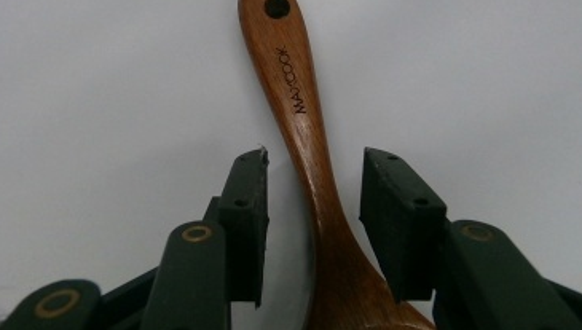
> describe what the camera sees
A brown wooden utensil with a hole at the end of its handle lies on a plain light surface, with the gripper's two dark jaws on either side of it.
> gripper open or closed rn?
It's open, with a clear gap between the two jaws.
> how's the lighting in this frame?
It's a bit dim and flat, but the scene is still easy to make out.
> which is deeper the handle near (295,86) or the point at (249,279)
handle near (295,86)
